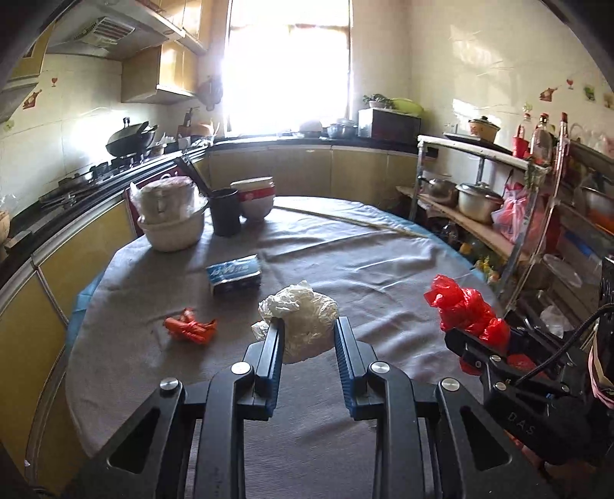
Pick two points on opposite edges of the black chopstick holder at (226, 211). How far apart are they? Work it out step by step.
Physical span ≈ 7.4 cm
Edges: (210, 215), (240, 210)
Span in the image = √((240 − 210)² + (215 − 210)²) = 30 px
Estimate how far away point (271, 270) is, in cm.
43.6
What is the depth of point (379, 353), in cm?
27.7
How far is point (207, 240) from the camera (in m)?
0.539
